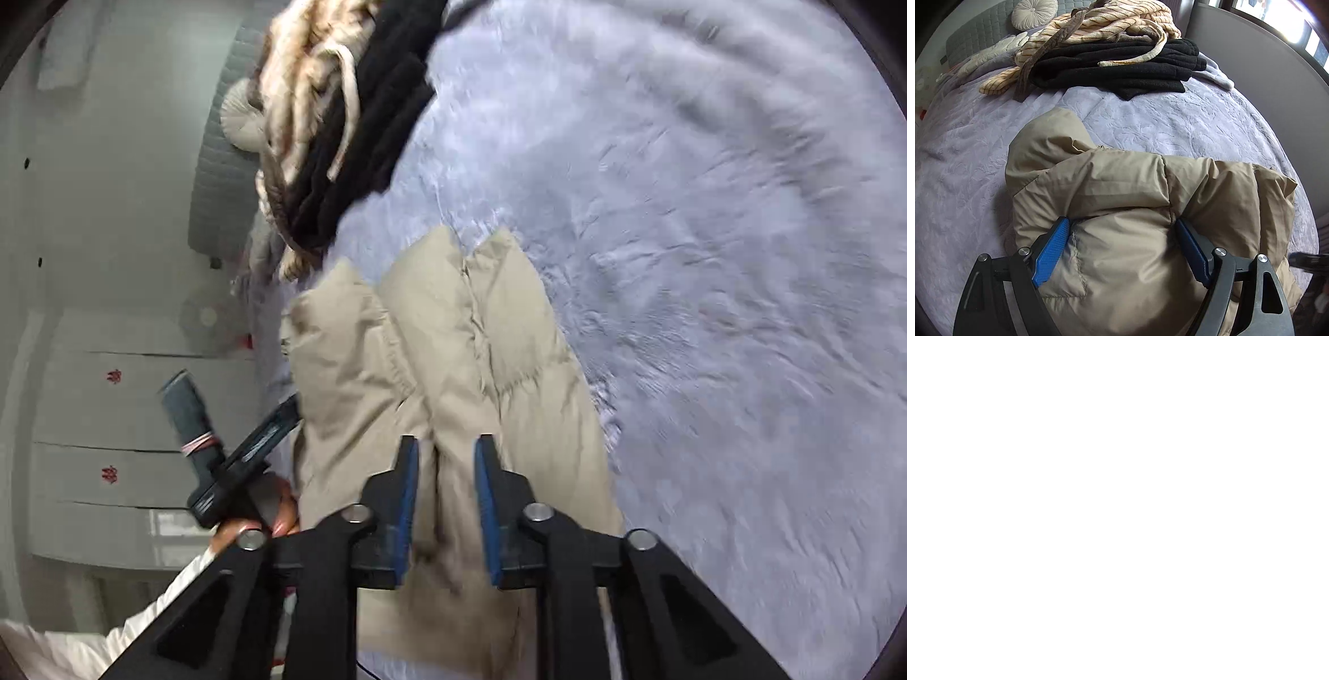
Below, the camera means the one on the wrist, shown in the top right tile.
> Work out how far the lavender bedspread @ [1187, 124] is from the camera's viewpoint. (Unit: cm)
28.0 cm
> What depth would a depth sensor at the camera report for the beige puffer jacket @ [1122, 196] (cm)?
11.0 cm
> depth of the spot at pixel [1162, 211]
(Unit: cm)
11.5 cm
> Where along the depth axis is the spot at pixel [1006, 118], counting from the camera (cm)?
29.0 cm
